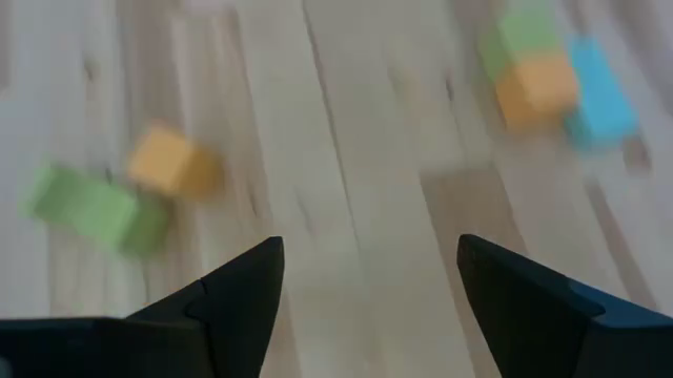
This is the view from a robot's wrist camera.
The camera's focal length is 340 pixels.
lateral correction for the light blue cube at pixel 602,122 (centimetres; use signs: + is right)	+13.3
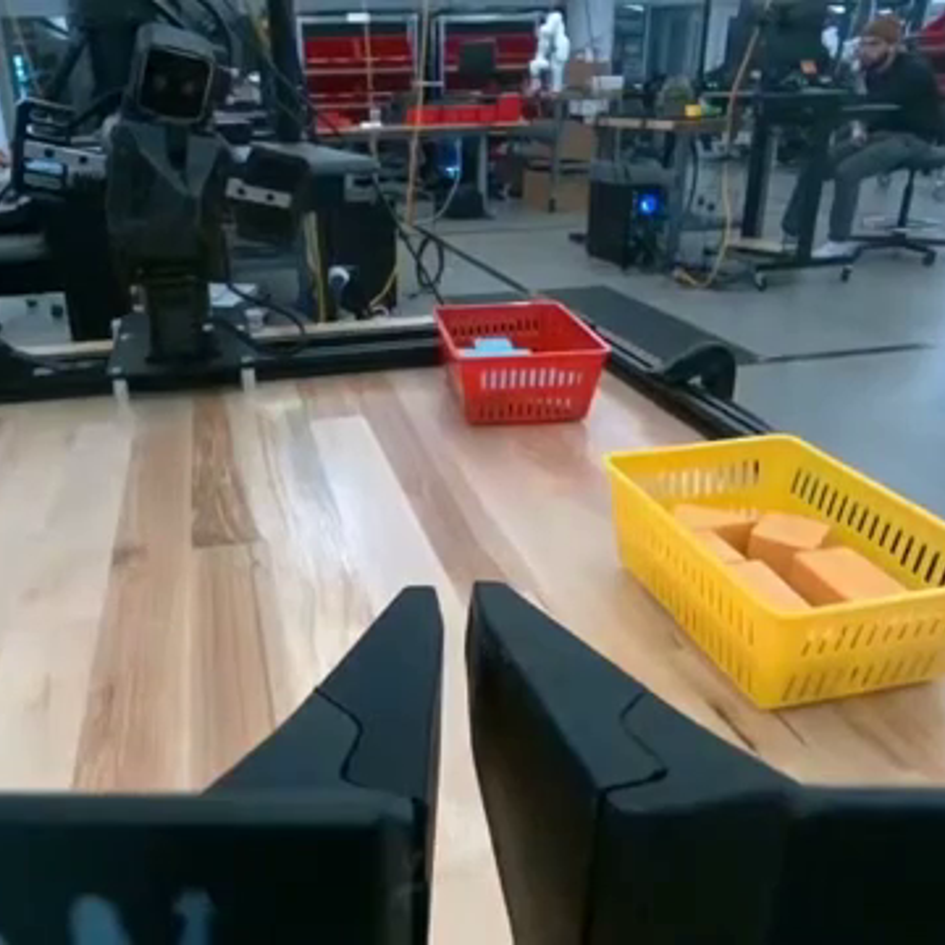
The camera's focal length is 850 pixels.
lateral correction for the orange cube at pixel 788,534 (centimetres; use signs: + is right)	+18.9
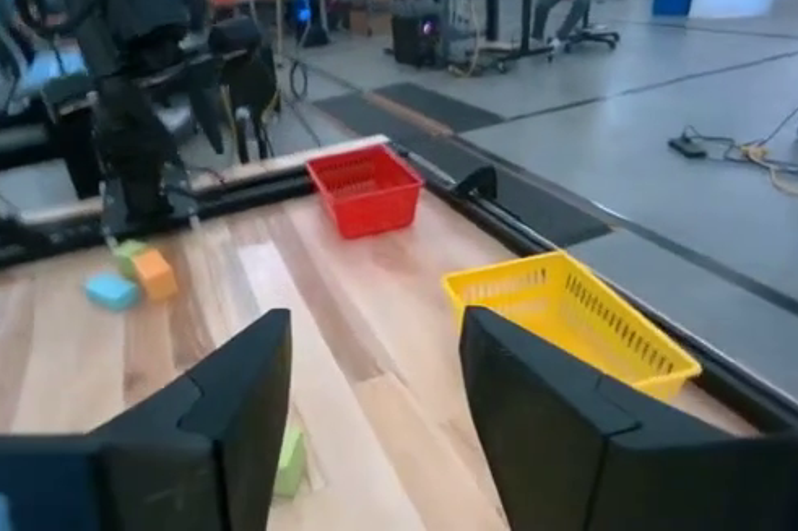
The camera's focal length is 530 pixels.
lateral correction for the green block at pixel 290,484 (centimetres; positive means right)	-3.5
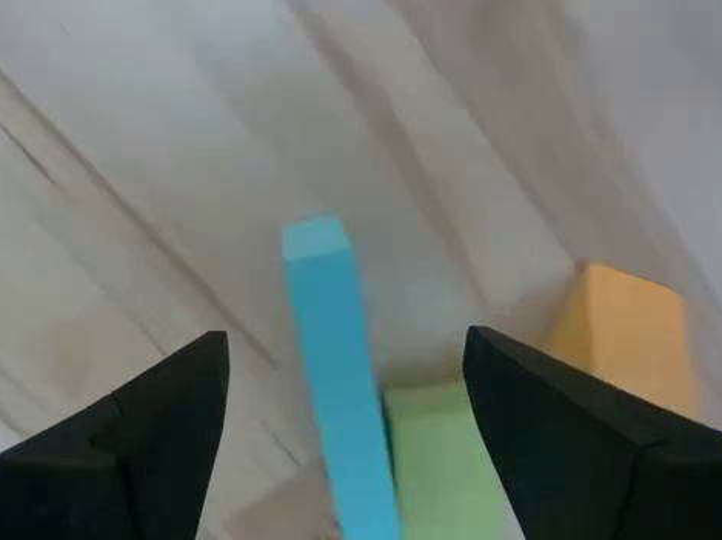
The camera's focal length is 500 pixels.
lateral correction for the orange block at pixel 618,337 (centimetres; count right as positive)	+7.4
